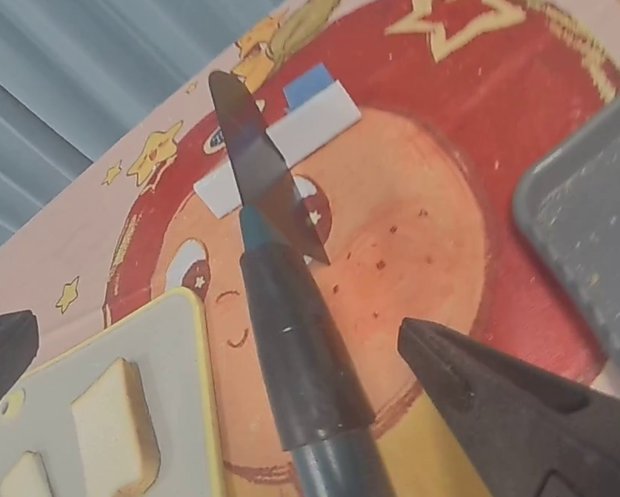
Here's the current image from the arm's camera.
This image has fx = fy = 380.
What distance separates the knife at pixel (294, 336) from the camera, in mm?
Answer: The knife at pixel (294, 336) sits about 116 mm away.
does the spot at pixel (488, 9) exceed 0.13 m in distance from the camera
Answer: Yes.
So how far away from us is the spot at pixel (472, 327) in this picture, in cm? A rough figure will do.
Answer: Roughly 15 cm from the viewpoint.
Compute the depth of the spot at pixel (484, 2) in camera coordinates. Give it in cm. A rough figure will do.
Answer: I'd say 21 cm.
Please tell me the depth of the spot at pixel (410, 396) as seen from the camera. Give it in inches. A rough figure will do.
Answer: Close to 6 in.
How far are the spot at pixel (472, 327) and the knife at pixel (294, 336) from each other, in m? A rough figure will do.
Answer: Roughly 0.07 m.
